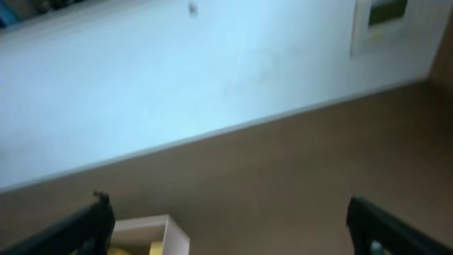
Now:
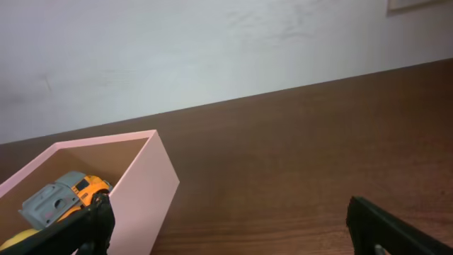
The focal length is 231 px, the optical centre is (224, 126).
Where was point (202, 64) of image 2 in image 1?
[186, 107]
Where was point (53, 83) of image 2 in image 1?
[37, 136]
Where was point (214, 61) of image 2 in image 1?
[198, 104]
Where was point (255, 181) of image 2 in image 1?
[252, 238]
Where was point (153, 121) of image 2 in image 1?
[146, 162]
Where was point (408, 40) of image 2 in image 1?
[367, 73]
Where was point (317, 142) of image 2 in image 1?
[297, 191]
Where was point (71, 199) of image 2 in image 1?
out of view
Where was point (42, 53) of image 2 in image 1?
[21, 112]
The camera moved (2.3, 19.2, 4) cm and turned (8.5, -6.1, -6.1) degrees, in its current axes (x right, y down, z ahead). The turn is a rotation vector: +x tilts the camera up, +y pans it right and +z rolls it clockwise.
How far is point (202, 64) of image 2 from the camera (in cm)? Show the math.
In image 1: (186, 107)
Lens distortion: small
Corrected for the turn = (186, 107) rotated by (-8.5, 6.1, 6.1) degrees = (211, 139)
Parallax in y = 139 − 64 = 75 px
Pixels from centre = 139 − 126 = 13 px
Depth = (focal length × move down − pixels from centre × move ahead) / parallax = (231 × 19.2 − 13 × 4) / 75 = (4435.2 − 52) / 75 = 4383.2 / 75 = 58.4 cm
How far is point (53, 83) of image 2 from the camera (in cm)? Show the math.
In image 1: (37, 136)
Lens distortion: small
Corrected for the turn = (37, 136) rotated by (-8.5, 6.1, 6.1) degrees = (71, 151)
Parallax in y = 151 − 83 = 68 px
Pixels from centre = 151 − 126 = 25 px
Depth = (focal length × move down − pixels from centre × move ahead) / parallax = (231 × 19.2 − 25 × 4) / 68 = (4435.2 − 100) / 68 = 4335.2 / 68 = 63.8 cm
